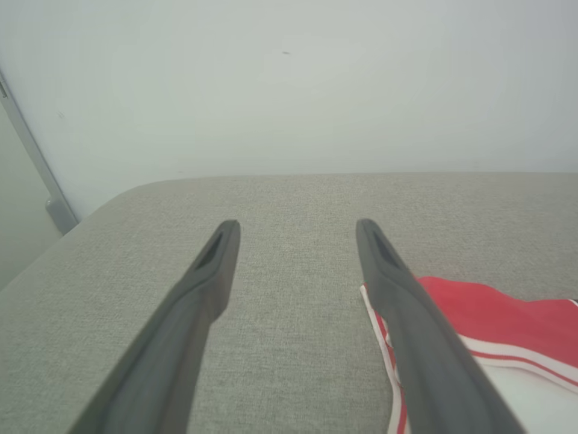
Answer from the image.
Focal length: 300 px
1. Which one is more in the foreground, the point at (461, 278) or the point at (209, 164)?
the point at (461, 278)
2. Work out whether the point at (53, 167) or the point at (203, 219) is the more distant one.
the point at (53, 167)
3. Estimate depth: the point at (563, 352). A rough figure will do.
18 centimetres
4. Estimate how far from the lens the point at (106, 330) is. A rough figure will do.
25 centimetres
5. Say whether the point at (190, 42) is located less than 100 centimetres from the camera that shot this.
yes
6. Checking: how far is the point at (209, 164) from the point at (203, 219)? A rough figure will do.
34 centimetres
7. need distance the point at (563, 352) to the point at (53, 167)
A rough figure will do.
99 centimetres
